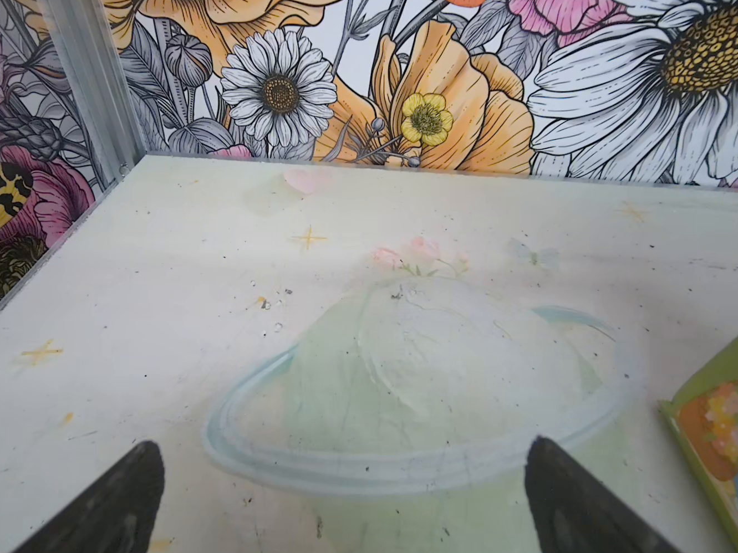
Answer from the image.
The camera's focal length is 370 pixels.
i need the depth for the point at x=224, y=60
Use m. 0.381 m from the camera.
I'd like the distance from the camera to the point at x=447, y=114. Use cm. Close to 42.0 cm.
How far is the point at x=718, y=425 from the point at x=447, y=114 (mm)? Best guess: 339 mm.
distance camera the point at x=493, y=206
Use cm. The camera is 38.1 cm from the point at x=493, y=206.
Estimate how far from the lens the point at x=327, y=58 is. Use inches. Close to 15.0 in.
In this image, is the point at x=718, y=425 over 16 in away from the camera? No.
